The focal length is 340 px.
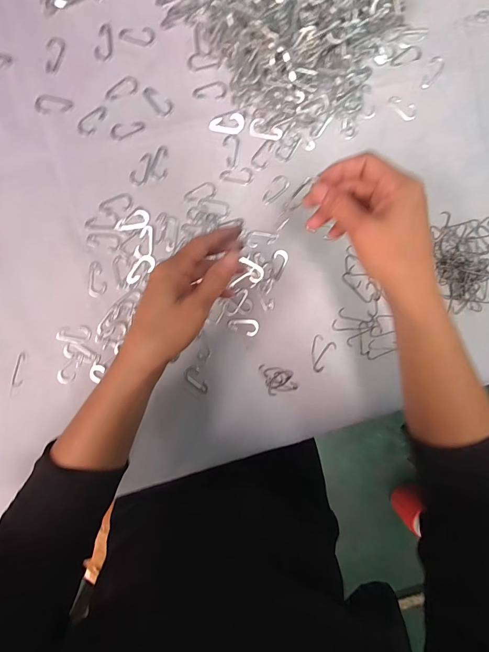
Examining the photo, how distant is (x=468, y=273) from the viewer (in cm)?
41.1

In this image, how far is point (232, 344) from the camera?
405 millimetres

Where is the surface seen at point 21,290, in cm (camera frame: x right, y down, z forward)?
(-25.2, -4.0, 38.0)

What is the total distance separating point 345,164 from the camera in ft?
0.85

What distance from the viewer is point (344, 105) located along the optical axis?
389 millimetres

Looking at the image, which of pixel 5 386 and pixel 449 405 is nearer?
pixel 449 405

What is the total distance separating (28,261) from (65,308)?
65 mm

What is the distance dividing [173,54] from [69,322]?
1.050 ft

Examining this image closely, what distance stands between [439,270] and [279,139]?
247mm

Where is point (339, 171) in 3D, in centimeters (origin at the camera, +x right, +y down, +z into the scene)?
(7.4, -12.0, 26.2)

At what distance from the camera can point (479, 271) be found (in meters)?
0.41

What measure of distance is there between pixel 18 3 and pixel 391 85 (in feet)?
1.37

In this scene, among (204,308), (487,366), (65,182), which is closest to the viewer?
(204,308)

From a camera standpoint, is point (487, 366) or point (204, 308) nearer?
point (204, 308)

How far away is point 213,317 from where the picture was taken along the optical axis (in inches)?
15.70

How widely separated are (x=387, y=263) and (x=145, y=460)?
1.100ft

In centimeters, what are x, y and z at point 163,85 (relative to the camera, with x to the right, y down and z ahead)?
(-9.0, -26.7, 37.5)

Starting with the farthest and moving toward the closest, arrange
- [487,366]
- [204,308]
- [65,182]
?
[487,366]
[65,182]
[204,308]

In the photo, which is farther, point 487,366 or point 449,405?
point 487,366

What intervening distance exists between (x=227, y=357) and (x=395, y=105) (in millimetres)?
357

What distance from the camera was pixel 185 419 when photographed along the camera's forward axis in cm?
40.4

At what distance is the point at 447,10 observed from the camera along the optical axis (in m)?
0.39

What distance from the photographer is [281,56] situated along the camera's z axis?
35.6 centimetres
